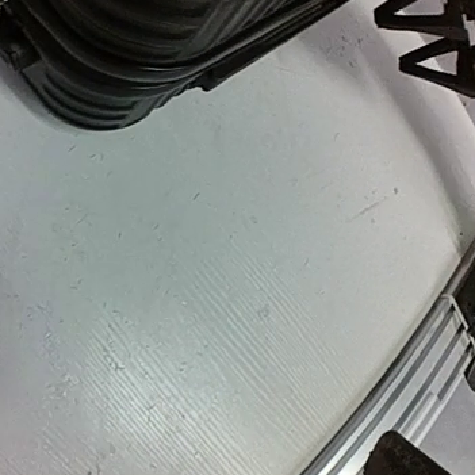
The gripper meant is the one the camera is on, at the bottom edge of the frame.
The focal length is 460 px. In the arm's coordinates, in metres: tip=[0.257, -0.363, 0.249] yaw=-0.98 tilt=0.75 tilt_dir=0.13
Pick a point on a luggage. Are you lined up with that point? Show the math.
Luggage: at (122, 11)
Spot straight below the gripper: (47, 369)
Offset right in the image: about 0.002 m
Offset up in the image: about 0.166 m
Image right, in the arm's axes = (cos(yaw), sin(yaw)) = (cos(-0.98), sin(-0.98)) = (0.557, -0.830)
Image up, in the arm's axes = (-sin(yaw), cos(yaw)) = (0.830, 0.557)
Move = offset right * image right + offset up * image up = 0.002 * (0.557, -0.830) + 0.166 * (0.830, 0.557) = (0.139, 0.091) m
Goal = tip + move = (0.257, -0.363) + (0.139, 0.091) = (0.396, -0.272) m
Length of the move = sqrt(0.139^2 + 0.091^2) = 0.166 m
Lined up (within 0.02 m)? 0.166 >= 0.02, so no
